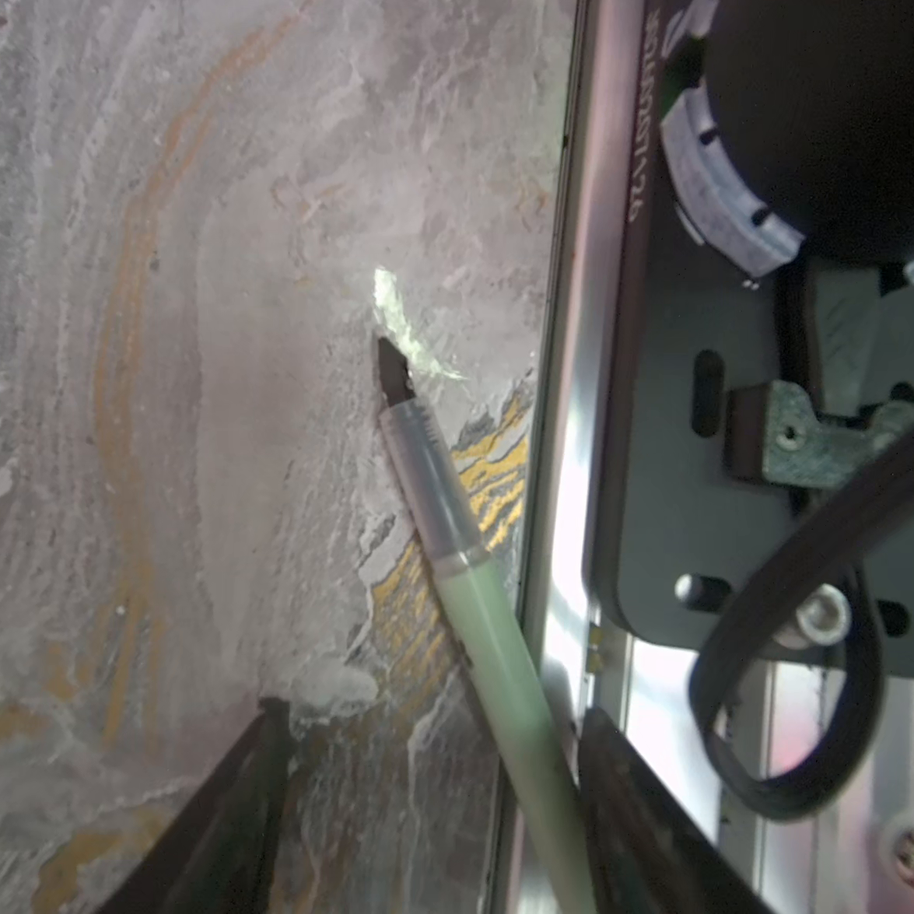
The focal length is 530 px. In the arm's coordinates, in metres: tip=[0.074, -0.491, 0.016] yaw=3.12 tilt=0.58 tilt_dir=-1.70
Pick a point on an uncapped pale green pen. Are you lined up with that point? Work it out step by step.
Uncapped pale green pen: pixel (488, 627)
Where the gripper would land: (427, 726)
Error right in the image ≈ 0.012 m
Error up in the image ≈ 0.018 m
Image right, in the arm's axes = (cos(yaw), sin(yaw)) = (cos(3.12), sin(3.12)) = (-1.000, 0.022)
Image up, in the arm's axes = (-sin(yaw), cos(yaw)) = (-0.022, -1.000)
Move = error right · image right + error up · image up = 0.012 · (-1.000, 0.022) + 0.018 · (-0.022, -1.000) = (-0.012, -0.018) m
Target = tip + move = (0.074, -0.491) + (-0.012, -0.018) = (0.062, -0.509) m
Distance to move = √((-0.012)² + (-0.018)²) = 0.022 m
Lined up (within 0.02 m)? 0.022 ≥ 0.02, so no
